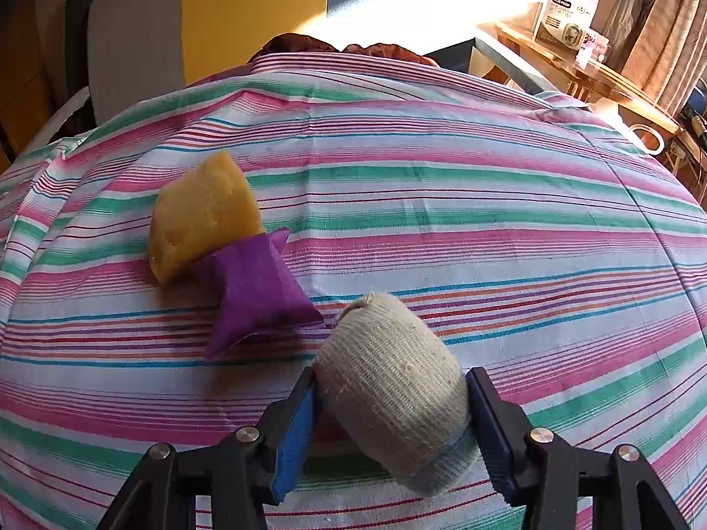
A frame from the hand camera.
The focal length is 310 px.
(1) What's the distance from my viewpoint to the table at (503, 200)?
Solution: about 21.8 cm
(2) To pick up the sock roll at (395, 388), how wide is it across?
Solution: about 4.9 cm
